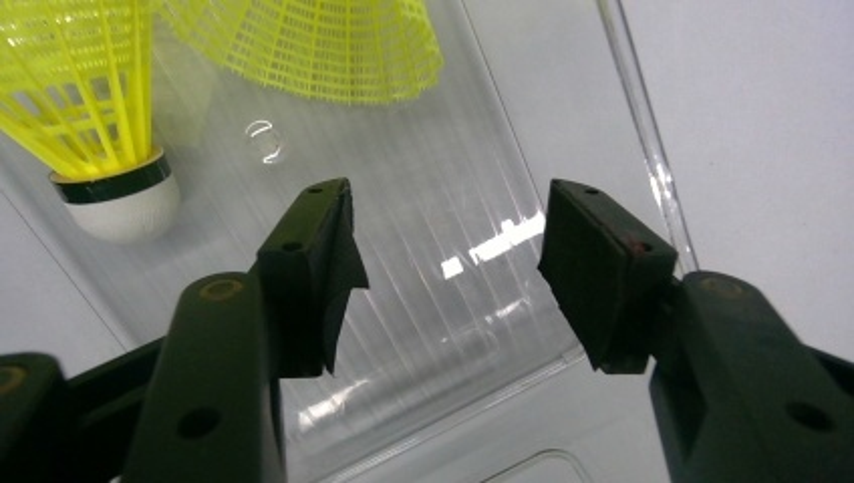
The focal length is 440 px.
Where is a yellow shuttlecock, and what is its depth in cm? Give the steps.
Pixel: (343, 51)
Edge pixels: (204, 52), (440, 52)
Span in pixels = 440 - 204 = 236 px
Actual span ≈ 6.6 cm
Depth = focal length · actual span / span in pixels = 440 · 6.6 / 236 = 12.3 cm
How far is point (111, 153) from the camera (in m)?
0.105
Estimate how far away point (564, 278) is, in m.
0.104
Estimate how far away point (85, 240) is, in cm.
14.0
